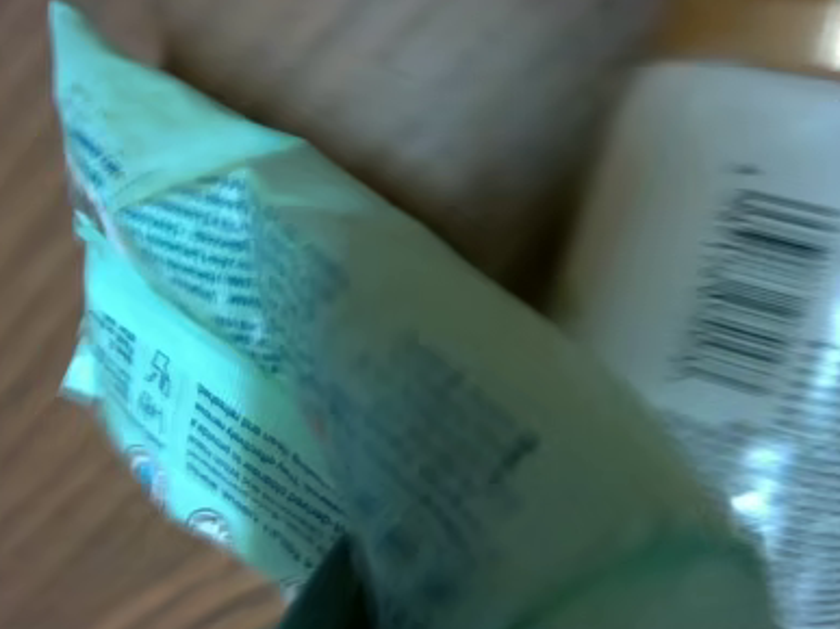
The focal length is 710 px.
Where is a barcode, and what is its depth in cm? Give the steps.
Position in the image: (773, 246)
Edge pixels: (735, 387), (785, 200)
Size in pixels = √((785 - 735)² + (387 - 200)²) = 194 px
Physical size ≈ 2.5 cm
Depth = focal length · physical size / size in pixels = 710 · 2.5 / 194 = 9.1 cm
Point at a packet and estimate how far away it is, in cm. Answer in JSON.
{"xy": [328, 391], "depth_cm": 8.9}
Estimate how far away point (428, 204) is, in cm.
14.1
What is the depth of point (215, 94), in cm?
14.3
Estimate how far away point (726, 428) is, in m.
0.10
